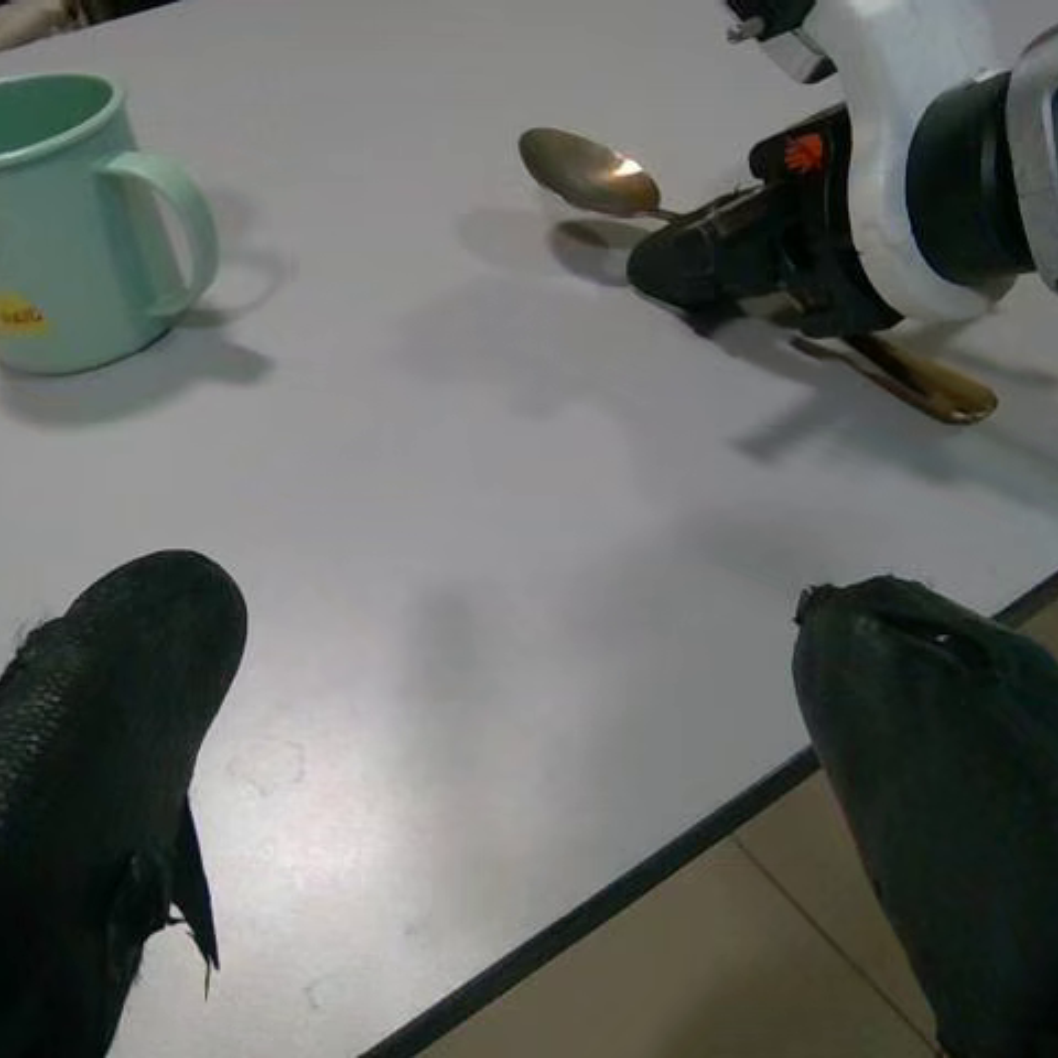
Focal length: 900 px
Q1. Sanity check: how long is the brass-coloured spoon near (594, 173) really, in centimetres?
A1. approximately 5.9 cm

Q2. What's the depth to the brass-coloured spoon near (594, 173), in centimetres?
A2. approximately 33.5 cm

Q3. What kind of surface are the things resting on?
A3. They are on a smooth, pale grey or white tabletop with a dark edge.

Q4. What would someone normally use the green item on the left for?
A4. Holding drinks

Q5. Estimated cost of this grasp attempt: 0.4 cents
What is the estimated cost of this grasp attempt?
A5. The estimated cost is 0.4 cents.

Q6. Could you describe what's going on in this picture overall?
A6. A white and black robot arm at the upper right is gripping a shiny metal spoon over a pale table. A light green mug with a yellow sticker stands on the left. Two dark gripper fingers reach in from the bottom corners, and a tiled floor shows beyond the table's edge.

